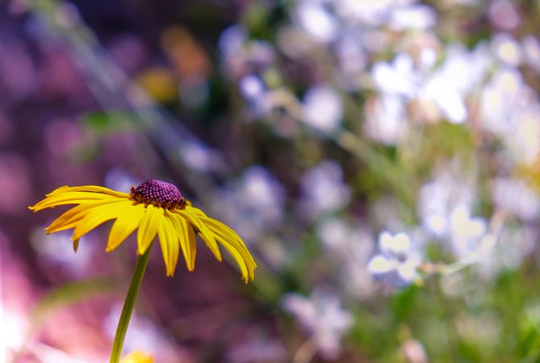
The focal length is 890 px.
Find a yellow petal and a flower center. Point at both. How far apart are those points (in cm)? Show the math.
Yellow petal: at (71, 199), depth ≈ 29.6 cm
Flower center: at (158, 194), depth ≈ 30.5 cm
Offset across the image ≈ 2.8 cm
Depth offset = 30.5 - 29.6 = 0.9 cm
Straight-line distance = √(offset across the image² + depth offset²) = √(2.8² + 0.9²) = 2.9 cm
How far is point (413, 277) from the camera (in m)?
0.36
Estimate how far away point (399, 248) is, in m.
0.37
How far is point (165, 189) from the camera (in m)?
0.31
